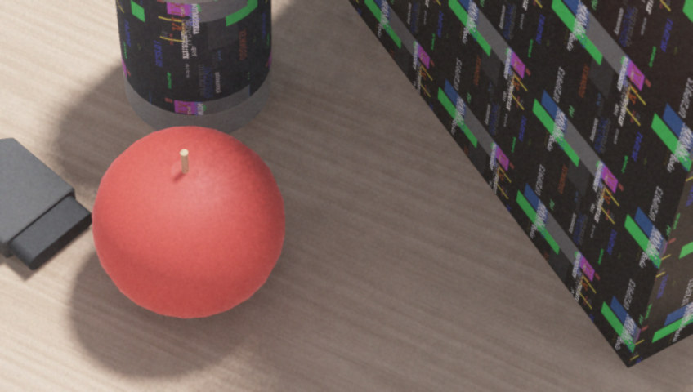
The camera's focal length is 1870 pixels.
Between the spot at pixel (496, 131) and the plug at (35, 207), the distance is 0.165 m.
The plug at (35, 207) lies at roughly 0.661 m from the camera.
The z-distance from the camera to the spot at pixel (221, 149) is 0.621 m.
The Euclidean distance from the spot at pixel (665, 74) to the spot at pixel (129, 161) measures 0.185 m.
In this image, the depth of the spot at pixel (665, 74) is roughly 0.535 m.
From the spot at pixel (471, 378) to the spot at pixel (348, 134) it is 0.111 m.
